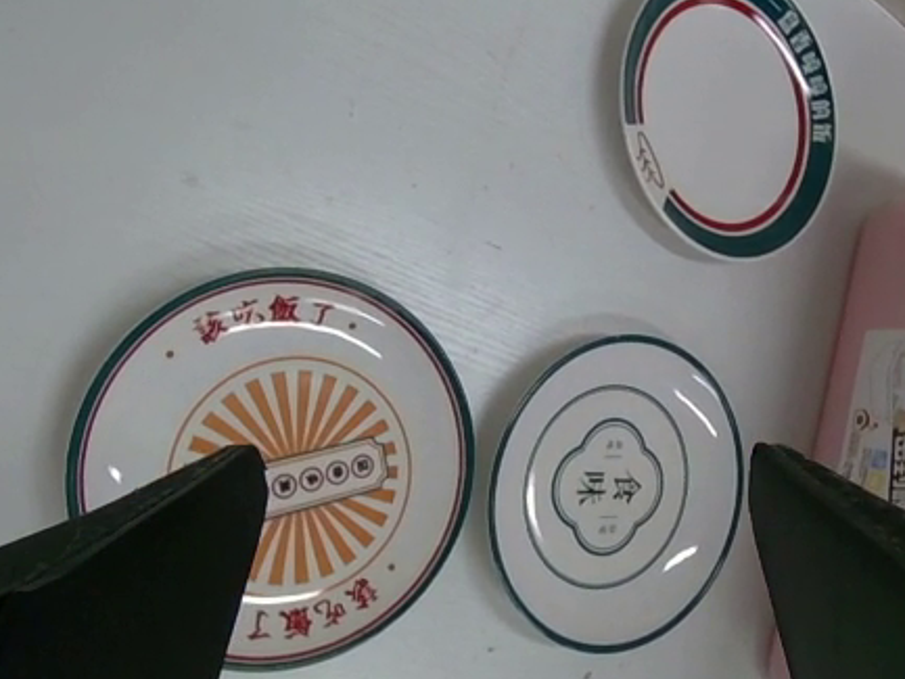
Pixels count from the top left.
Prompt: The white green-banded plate seen at x=617, y=487 would end up on which side, left or right, if the picture were turned through 180°?
Response: Left

Prompt: Gust hitting the white green-banded plate seen at x=617, y=487 on its centre-facing side: would it move left or right in the photo?
Response: Right

Prompt: With the gripper at the image centre, which of its sides is less likely to bump the thin-ringed plate seen at x=291, y=362, left or right?
Response: Right

